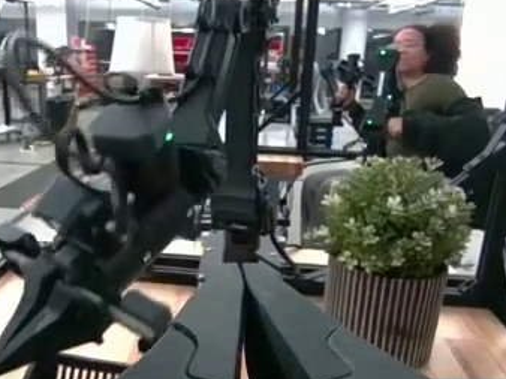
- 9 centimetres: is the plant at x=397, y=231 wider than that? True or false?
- True.
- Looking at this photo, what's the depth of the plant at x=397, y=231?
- Approx. 0.510 metres.
